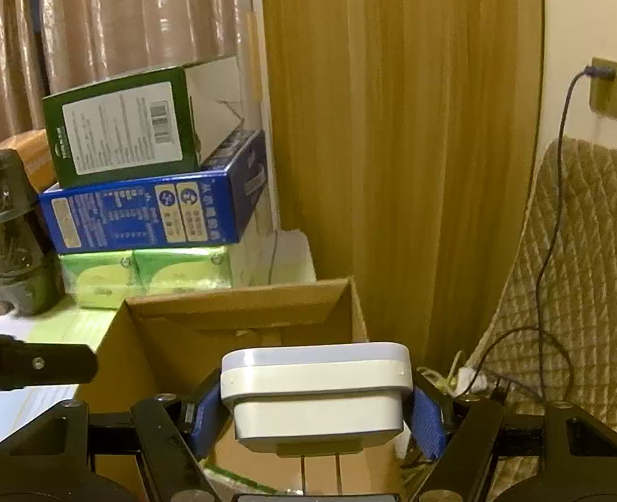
Query: how far away is the white plug adapter @ (317, 397) from the camera in this shot
In inches, please. No need to be exact. Use a full sentence.
Result: In camera coordinates, the white plug adapter @ (317, 397) has a depth of 4 inches.
Query: So which is further, the cardboard box @ (237, 310) or the surface at (96, 102)? Use a full sentence.
Result: In terms of distance to the camera, between the cardboard box @ (237, 310) and the surface at (96, 102) the larger belongs to the surface at (96, 102).
Query: Find the distance between the surface at (364, 409) and the camera. In inches, please. No need to be exact. Use a full sentence.
Result: The estimated depth of the surface at (364, 409) from the camera is 4 inches.
Query: Tell me if the surface at (594, 201) is farther away than the surface at (462, 105). (yes/no)
Result: No.
Query: Give me the depth of the surface at (138, 162). In inches, please. No need to be exact. Use a full sentence.
Result: The surface at (138, 162) sits 18 inches from the camera.
